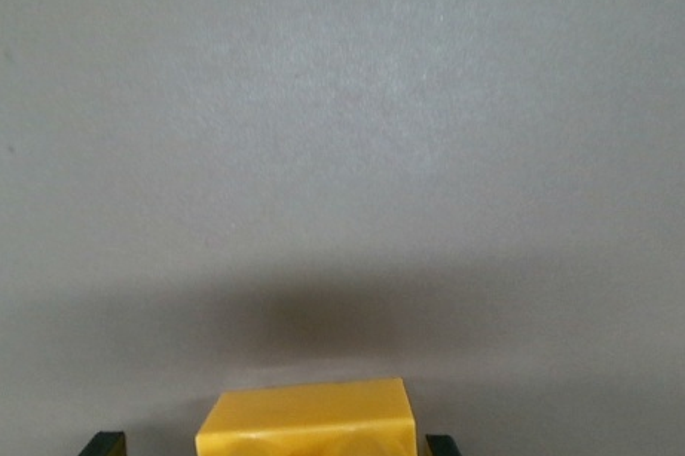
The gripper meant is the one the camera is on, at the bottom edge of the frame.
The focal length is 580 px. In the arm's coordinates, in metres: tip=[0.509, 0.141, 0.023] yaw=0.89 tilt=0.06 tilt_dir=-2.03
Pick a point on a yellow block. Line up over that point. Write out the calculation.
Yellow block: at (302, 455)
Spot straight below the gripper: (276, 452)
Gap right in the image ≈ 0.008 m
Gap up in the image ≈ 0.004 m
Image right, in the arm's axes = (cos(yaw), sin(yaw)) = (cos(0.89), sin(0.89)) = (0.629, 0.777)
Image up, in the arm's axes = (-sin(yaw), cos(yaw)) = (-0.777, 0.629)
Move = gap right × image right + gap up × image up = 0.008 × (0.629, 0.777) + 0.004 × (-0.777, 0.629) = (0.002, 0.009) m
New position = tip + move = (0.509, 0.141) + (0.002, 0.009) = (0.511, 0.150) m
Length of the move = √(0.002² + 0.009²) = 0.009 m
Lined up already (within 0.02 m)? 0.009 < 0.02, so yes
